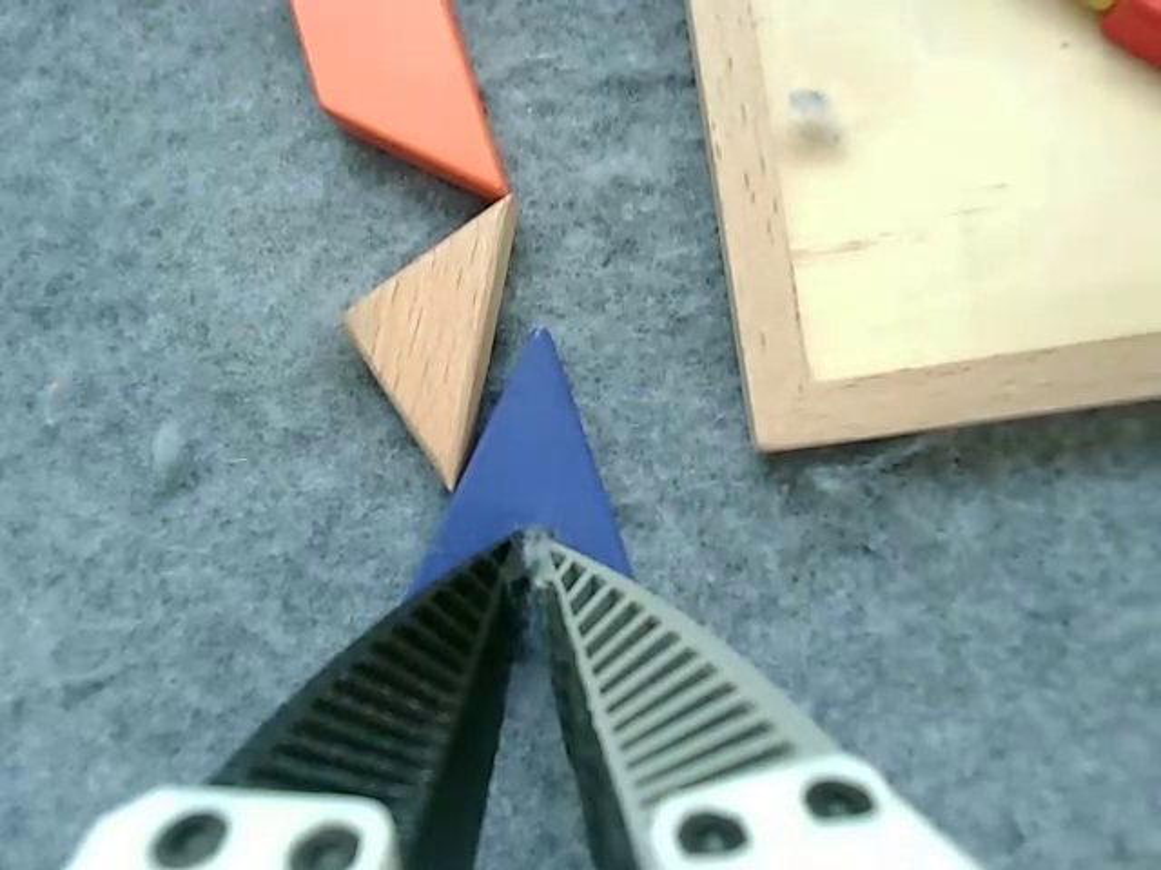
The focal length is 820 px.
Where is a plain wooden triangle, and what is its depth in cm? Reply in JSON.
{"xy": [438, 338], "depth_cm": 13.1}
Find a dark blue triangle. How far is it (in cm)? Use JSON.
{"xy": [532, 452], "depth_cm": 13.0}
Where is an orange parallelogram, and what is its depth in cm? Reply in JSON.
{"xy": [394, 82], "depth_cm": 13.4}
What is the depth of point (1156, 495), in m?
0.12
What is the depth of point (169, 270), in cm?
14.7
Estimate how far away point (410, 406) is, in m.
0.13
